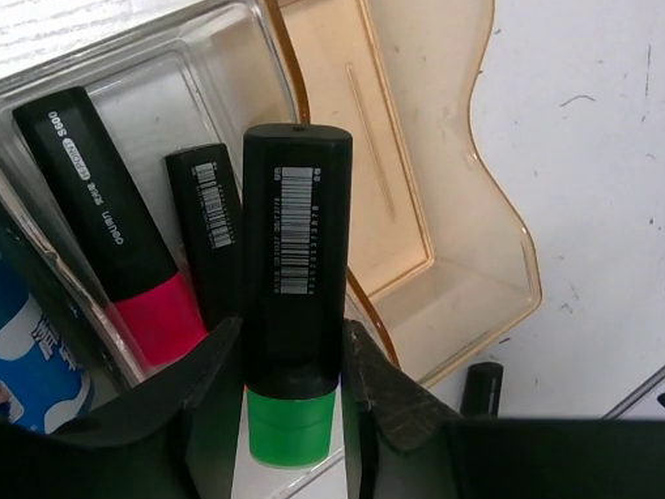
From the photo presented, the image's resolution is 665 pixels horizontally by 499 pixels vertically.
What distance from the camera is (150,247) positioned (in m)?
0.184

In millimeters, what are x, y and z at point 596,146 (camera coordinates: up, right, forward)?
(63, 163, 325)

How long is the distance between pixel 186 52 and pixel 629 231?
0.322 meters

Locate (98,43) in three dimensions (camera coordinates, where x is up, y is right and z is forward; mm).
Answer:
(71, -81, 176)

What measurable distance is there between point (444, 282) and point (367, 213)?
0.228 ft

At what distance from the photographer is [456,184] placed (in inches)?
10.83

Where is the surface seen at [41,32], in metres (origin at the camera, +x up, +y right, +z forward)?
(0.072, -0.096, 0.167)

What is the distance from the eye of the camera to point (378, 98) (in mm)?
238

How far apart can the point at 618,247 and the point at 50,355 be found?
36.0cm

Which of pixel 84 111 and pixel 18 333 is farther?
pixel 84 111

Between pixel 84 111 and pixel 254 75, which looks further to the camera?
pixel 254 75

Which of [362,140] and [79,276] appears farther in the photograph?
[362,140]

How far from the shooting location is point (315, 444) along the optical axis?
0.147 meters

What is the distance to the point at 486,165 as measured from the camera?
0.282m

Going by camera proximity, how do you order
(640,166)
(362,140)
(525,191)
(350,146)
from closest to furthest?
(350,146) → (362,140) → (525,191) → (640,166)

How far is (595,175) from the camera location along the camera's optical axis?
332 millimetres

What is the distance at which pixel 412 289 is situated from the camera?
277mm

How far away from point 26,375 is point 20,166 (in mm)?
74

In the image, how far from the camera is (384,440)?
6.3 centimetres

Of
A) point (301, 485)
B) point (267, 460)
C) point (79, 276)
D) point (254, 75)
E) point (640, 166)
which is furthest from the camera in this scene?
point (640, 166)

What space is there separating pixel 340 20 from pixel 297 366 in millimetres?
153

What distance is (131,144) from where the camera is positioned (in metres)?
0.189
